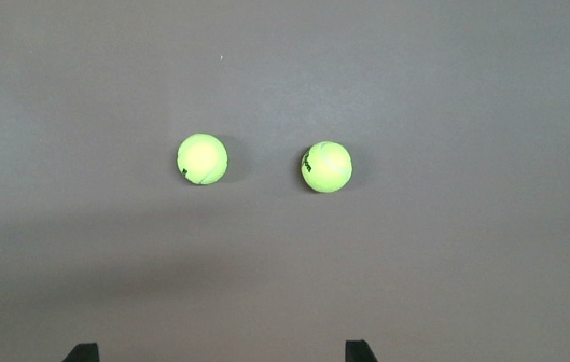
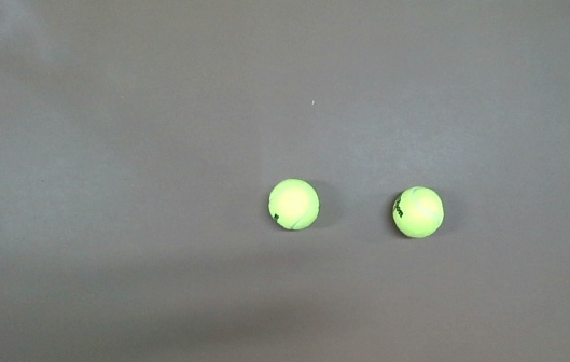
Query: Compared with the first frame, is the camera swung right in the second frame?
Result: no
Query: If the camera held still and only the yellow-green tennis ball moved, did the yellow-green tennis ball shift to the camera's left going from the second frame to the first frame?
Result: yes
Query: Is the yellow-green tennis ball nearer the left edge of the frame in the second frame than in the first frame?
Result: no
